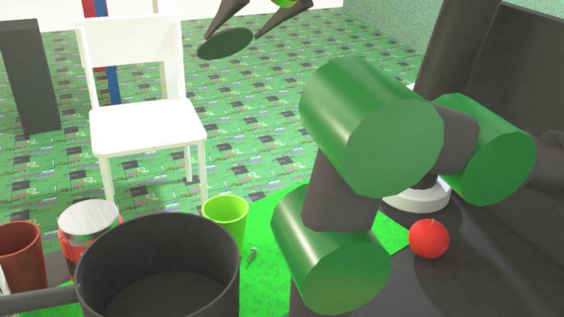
distance from camera to the point at x=182, y=178 (meters): 2.457
the cup at x=24, y=261 z-depth (meters): 0.623
est. distance the point at x=349, y=116 to the cup at x=24, y=261 (meters): 0.488
line length the point at x=146, y=32 to the coaster at x=225, y=43 (meters): 1.338
range to the coaster at x=225, y=43 (meters): 0.798
